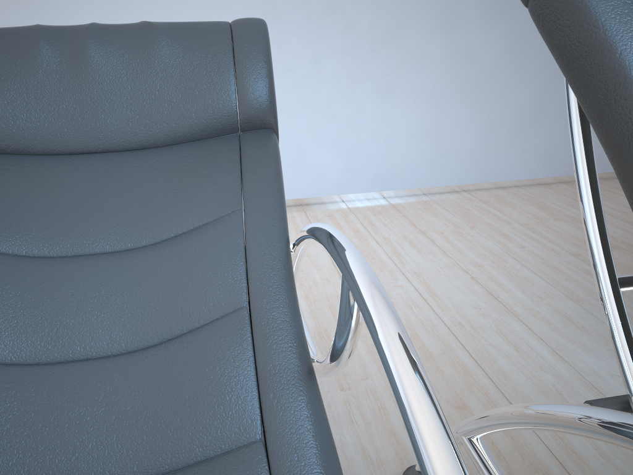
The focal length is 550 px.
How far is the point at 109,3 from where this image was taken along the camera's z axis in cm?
266

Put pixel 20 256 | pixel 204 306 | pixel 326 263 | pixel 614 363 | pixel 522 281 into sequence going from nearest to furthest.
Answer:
pixel 204 306, pixel 20 256, pixel 614 363, pixel 522 281, pixel 326 263

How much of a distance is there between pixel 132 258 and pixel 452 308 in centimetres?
128

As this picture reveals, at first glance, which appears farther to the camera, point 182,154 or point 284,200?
point 182,154

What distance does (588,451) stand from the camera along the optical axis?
1.25 metres

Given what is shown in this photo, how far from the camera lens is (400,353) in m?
0.47

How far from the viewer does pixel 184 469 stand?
0.73m

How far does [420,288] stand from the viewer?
2.08m

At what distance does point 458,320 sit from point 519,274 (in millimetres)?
482

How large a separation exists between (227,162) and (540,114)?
2.71 metres

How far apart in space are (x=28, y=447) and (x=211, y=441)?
24cm

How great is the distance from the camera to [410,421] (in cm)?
42

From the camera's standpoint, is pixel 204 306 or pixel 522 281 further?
pixel 522 281

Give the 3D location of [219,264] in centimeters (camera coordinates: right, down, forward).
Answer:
(-16, 4, 89)

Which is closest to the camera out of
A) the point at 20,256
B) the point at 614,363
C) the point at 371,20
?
the point at 20,256

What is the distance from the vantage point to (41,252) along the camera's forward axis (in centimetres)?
94

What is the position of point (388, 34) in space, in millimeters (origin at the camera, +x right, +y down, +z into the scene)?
(386, -1086, 2940)

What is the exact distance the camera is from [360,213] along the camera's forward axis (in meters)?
2.99

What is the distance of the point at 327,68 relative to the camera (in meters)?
2.94

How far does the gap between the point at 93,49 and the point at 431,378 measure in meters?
1.17

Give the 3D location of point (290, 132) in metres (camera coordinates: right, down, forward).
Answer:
(-0.14, -0.58, 3.02)

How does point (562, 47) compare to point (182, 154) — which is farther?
point (182, 154)

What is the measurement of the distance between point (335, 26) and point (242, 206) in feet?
7.17
